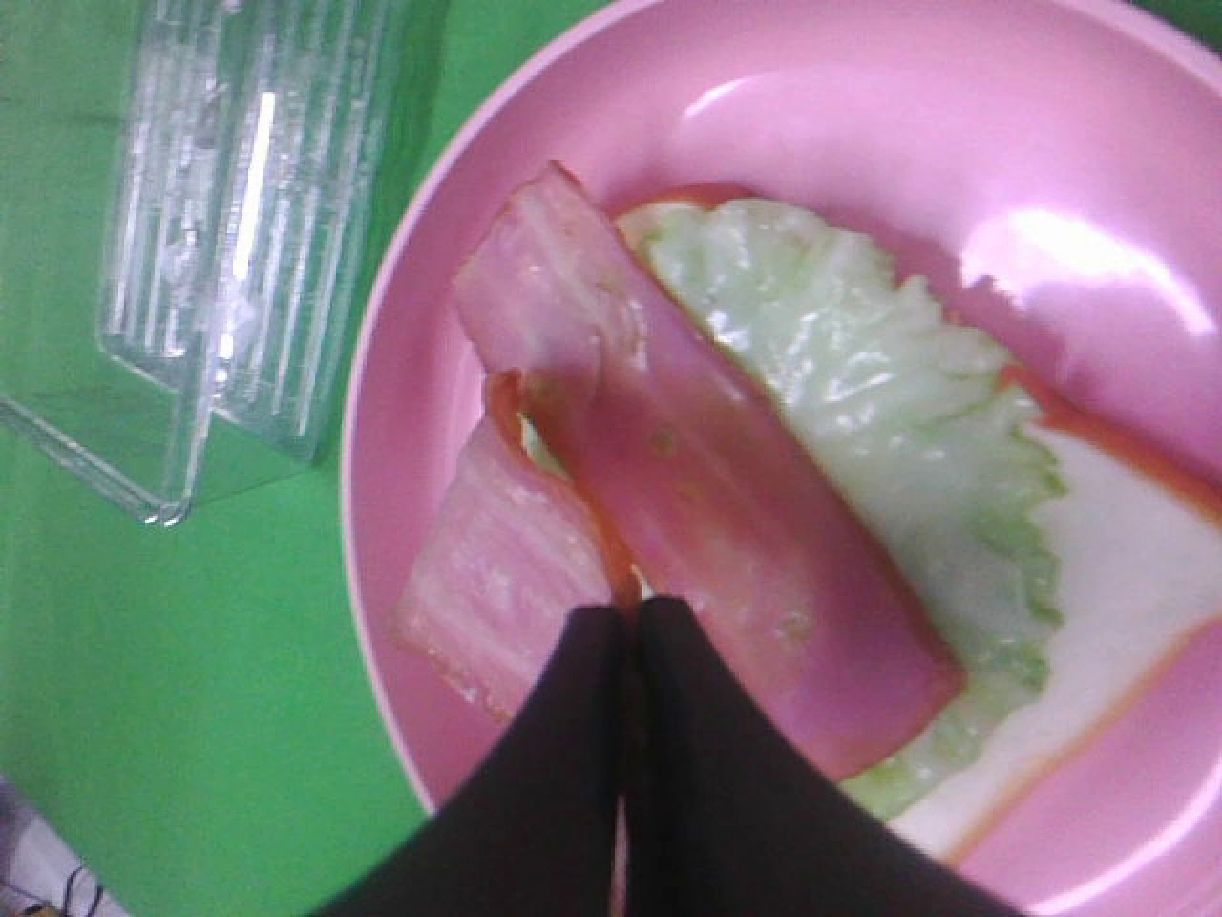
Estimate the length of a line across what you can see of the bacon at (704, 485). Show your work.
Real size: about 12.5 cm
Edges: (499, 217), (902, 743)
Size in the image = sqrt((902 - 499)^2 + (743 - 217)^2) = 663 px
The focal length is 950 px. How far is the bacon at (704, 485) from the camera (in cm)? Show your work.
Depth = focal length * real size / size in the image = 950 * 12.5 / 663 = 17.9 cm
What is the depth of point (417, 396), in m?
0.232
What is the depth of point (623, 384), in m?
0.183
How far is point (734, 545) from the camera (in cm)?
17.2
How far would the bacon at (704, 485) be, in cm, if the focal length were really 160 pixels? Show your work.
Depth = focal length * real size / size in the image = 160 * 12.5 / 663 = 3.0 cm
